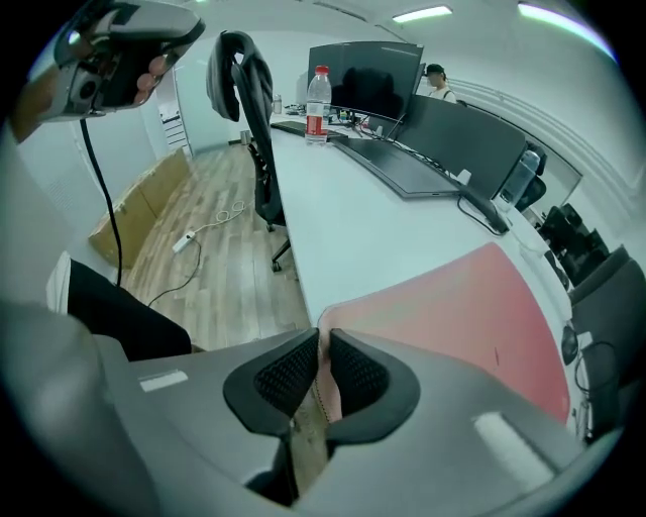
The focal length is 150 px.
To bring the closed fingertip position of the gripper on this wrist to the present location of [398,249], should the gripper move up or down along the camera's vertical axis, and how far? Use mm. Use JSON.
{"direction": "up", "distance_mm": 59}

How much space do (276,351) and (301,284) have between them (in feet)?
0.243

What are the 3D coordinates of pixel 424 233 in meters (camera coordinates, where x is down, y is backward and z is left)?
(-0.030, -0.199, -0.147)

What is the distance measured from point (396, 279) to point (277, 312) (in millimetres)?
821

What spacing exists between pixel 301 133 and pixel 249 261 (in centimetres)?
85.4

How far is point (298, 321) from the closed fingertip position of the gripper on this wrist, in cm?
78.6

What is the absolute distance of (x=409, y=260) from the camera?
0.168 m

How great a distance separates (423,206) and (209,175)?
8.887 feet

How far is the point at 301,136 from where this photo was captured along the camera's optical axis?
0.472m

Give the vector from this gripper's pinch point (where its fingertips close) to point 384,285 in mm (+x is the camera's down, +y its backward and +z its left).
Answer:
(-22, -39, -66)

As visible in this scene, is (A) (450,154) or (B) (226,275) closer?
(A) (450,154)

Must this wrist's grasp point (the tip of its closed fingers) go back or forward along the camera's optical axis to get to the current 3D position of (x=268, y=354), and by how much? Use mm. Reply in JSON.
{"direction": "back", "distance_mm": 40}

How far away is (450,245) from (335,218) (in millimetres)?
180

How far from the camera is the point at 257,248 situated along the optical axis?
1.075m

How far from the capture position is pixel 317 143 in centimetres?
38.3

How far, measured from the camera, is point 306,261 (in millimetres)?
156

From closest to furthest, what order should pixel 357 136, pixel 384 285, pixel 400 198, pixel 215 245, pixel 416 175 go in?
pixel 384 285
pixel 400 198
pixel 416 175
pixel 357 136
pixel 215 245

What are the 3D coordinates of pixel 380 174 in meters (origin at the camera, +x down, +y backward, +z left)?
(-0.163, -0.277, -0.111)

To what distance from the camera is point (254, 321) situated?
776 mm

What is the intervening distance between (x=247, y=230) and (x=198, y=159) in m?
2.871

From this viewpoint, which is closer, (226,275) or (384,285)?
(384,285)

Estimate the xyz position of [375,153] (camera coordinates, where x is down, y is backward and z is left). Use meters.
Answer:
(-0.262, -0.342, -0.133)

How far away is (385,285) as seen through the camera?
0.478 feet

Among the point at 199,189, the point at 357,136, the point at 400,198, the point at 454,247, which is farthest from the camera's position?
the point at 199,189

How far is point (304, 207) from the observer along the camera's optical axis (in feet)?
0.686

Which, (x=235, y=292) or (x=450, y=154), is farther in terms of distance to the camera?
(x=235, y=292)

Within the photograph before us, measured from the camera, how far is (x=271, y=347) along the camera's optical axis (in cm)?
7.4
